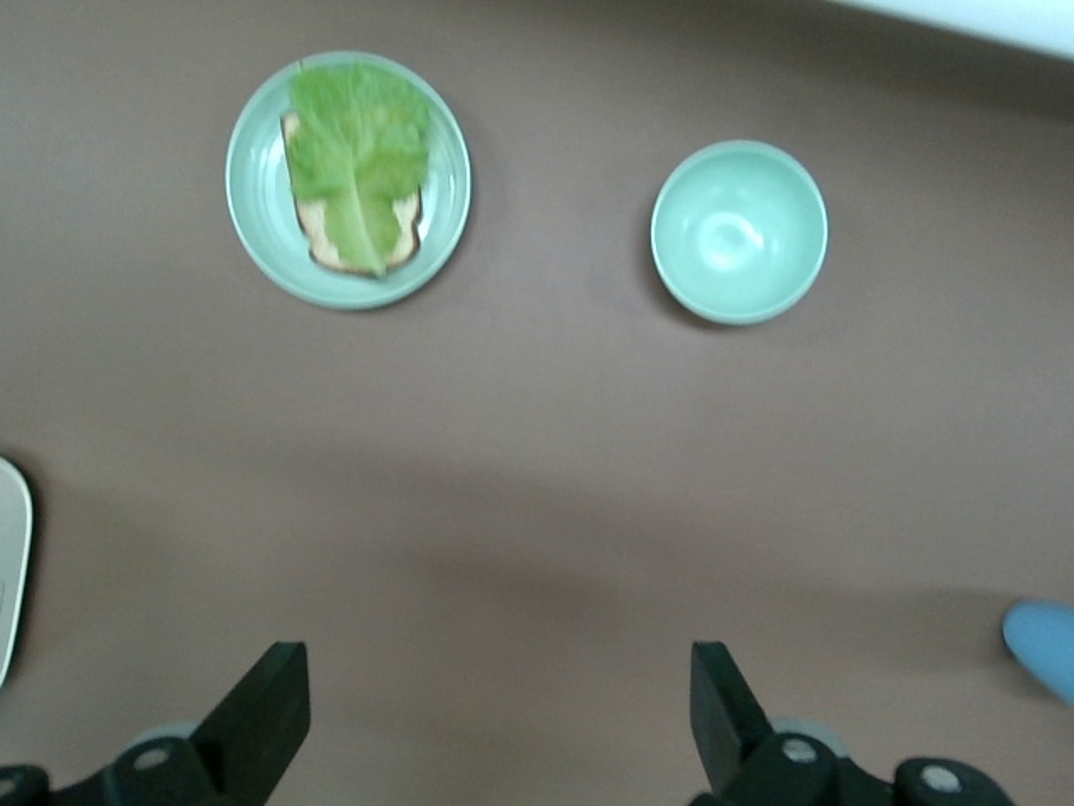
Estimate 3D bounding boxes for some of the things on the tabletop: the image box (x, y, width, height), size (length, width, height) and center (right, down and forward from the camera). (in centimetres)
1. mint green plate: [651, 141, 176, 185]; [13.4, 13.1, 4.5]; [15.8, -13.3, 52.5] cm
2. mint green plate: [225, 52, 247, 257]; [20.3, 19.8, 2.1]; [-15.4, -18.1, 54.0] cm

